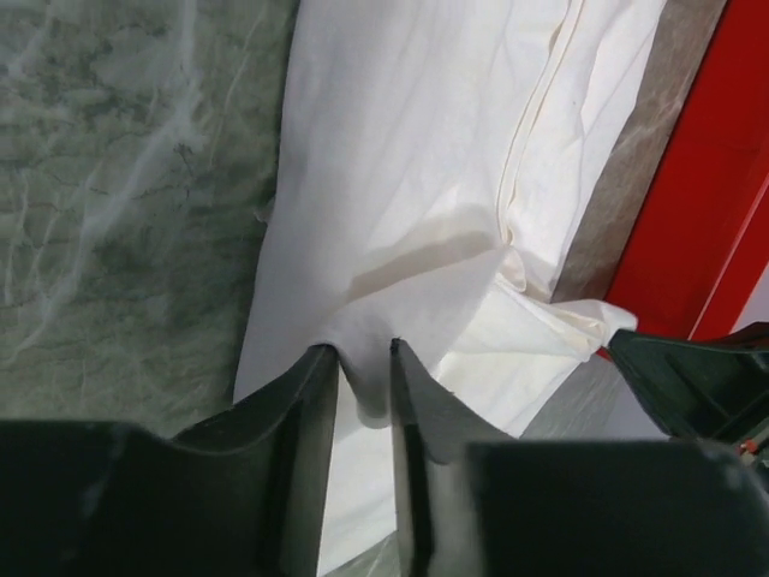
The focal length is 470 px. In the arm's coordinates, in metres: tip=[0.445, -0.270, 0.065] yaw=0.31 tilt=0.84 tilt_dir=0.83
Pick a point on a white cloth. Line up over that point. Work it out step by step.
White cloth: pixel (452, 126)
Where the gripper would land: (344, 334)
Error right in the image ≈ 0.076 m
Error up in the image ≈ 0.054 m
Image right, in the arm's axes = (cos(yaw), sin(yaw)) = (cos(0.31), sin(0.31)) = (0.952, 0.305)
Image up, in the arm's axes = (-sin(yaw), cos(yaw)) = (-0.305, 0.952)
Move = error right × image right + error up × image up = 0.076 × (0.952, 0.305) + 0.054 × (-0.305, 0.952) = (0.056, 0.075) m
Target = tip + move = (0.445, -0.270) + (0.056, 0.075) = (0.501, -0.195) m
Length of the move = √(0.056² + 0.075²) = 0.094 m
Lined up before the move (within 0.02 m)? 0.094 ≥ 0.02, so no
